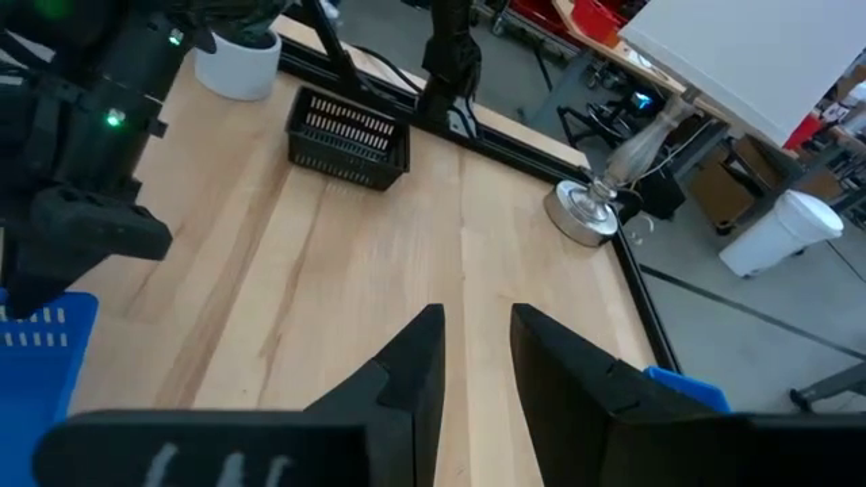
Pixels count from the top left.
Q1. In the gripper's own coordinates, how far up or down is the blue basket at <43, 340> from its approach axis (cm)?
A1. 10.8 centimetres down

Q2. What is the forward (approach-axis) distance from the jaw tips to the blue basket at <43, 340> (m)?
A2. 0.157 metres

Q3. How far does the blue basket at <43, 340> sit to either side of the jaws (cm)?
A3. 27.6 centimetres to the left

